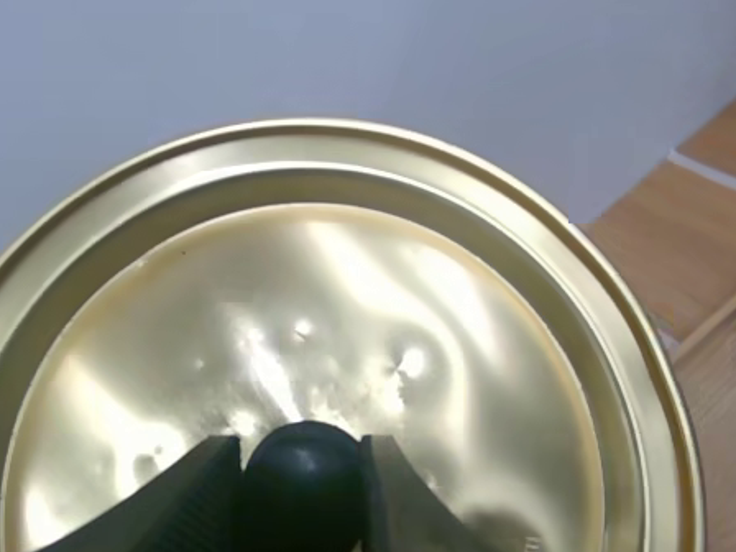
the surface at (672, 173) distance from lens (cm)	58.7
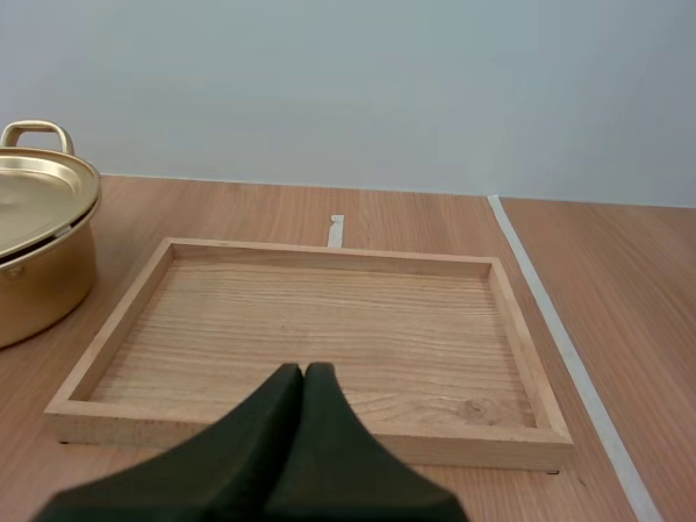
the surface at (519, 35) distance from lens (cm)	38.7
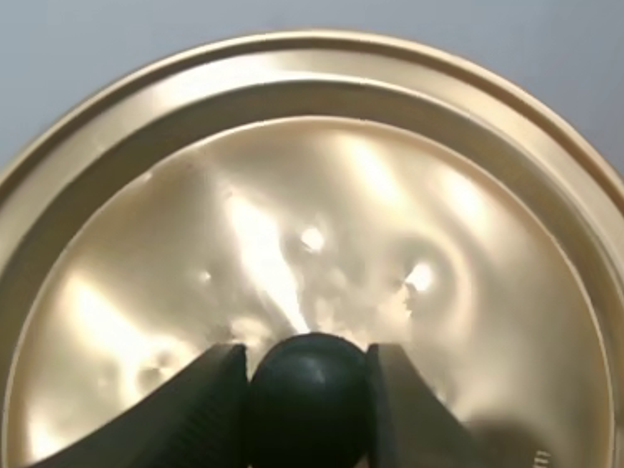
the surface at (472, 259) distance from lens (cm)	14.7
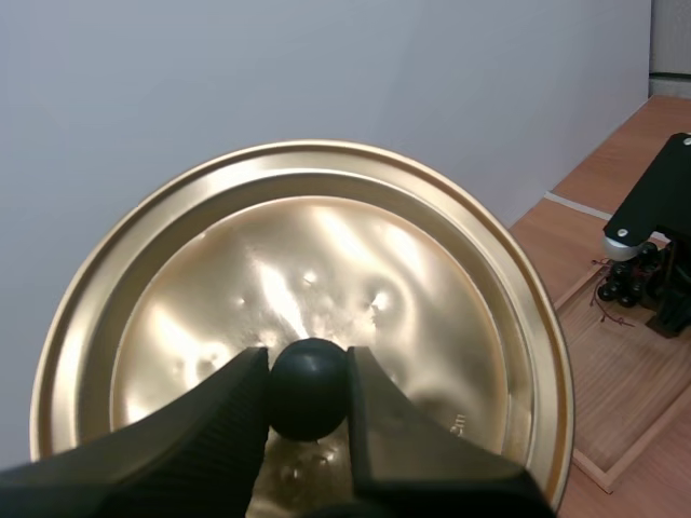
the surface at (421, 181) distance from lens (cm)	14.8
